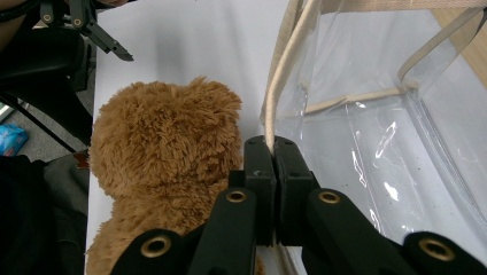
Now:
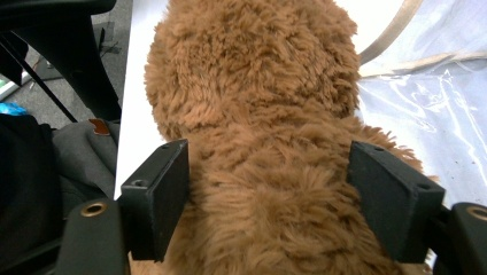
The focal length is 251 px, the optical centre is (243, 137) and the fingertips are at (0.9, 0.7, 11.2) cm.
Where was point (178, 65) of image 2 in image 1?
[105, 160]
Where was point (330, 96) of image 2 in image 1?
[203, 171]
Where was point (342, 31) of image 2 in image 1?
[213, 122]
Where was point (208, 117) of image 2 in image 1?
[126, 192]
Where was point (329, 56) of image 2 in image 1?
[201, 146]
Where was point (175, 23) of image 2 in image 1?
[101, 133]
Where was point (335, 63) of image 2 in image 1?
[209, 147]
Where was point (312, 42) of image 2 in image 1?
[184, 143]
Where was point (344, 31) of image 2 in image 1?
[217, 121]
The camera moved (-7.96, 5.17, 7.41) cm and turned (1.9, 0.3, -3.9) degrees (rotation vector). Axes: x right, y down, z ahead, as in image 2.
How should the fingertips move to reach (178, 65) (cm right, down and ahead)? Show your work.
In image 1: (105, 160)
Lens distortion: small
Corrected for the turn = (105, 160) rotated by (-1.9, -0.3, 3.9) degrees = (101, 159)
Shift in y = 159 − 65 = 94 px
Pixels from centre = 159 − 137 = 22 px
Depth = (focal length × move down − pixels from centre × move ahead) ÷ shift = (251 × 5.17 − 22 × 7.41) ÷ 94 = (1297.67 − 163.02) ÷ 94 = 1134.65 ÷ 94 = 12.1 cm
Right of the camera = (x − centre x) × depth ÷ focal length = (178 − 243) × 12.1 ÷ 251 = -3.1 cm
Down from the camera = (y − centre y) × depth ÷ focal length = (65 − 137) × 12.1 ÷ 251 = -3.5 cm
From the fingertips = (right, down, depth) − fingertips = (-3.1, -3.5, 12.1) − (0.9, 0.7, 11.2) = (-4.0, -4.2, 0.9) cm
Between the fingers? no
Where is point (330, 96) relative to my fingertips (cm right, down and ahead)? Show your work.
In image 1: (203, 171)
Lens distortion: small
Corrected for the turn = (203, 171) rotated by (-1.9, -0.3, 3.9) degrees = (199, 177)
Shift in x = 199 − 330 = -131 px
Pixels from centre = 199 − 243 = -44 px
Depth = (focal length × move right − pixels from centre × move ahead) ÷ shift = (251 × (-7.96) − (-44) × 7.41) ÷ (-131) = (-1997.96 − (-326.04)) ÷ (-131) = -1671.92 ÷ (-131) = 12.8 cm
Right of the camera = (x − centre x) × depth ÷ focal length = (330 − 243) × 12.8 ÷ 251 = 4.4 cm
Down from the camera = (y − centre y) × depth ÷ focal length = (96 − 137) × 12.8 ÷ 251 = -2.1 cm
From the fingertips = (right, down, depth) − fingertips = (4.4, -2.1, 12.8) − (0.9, 0.7, 11.2) = (3.5, -2.8, 1.6) cm
Between the fingers? no
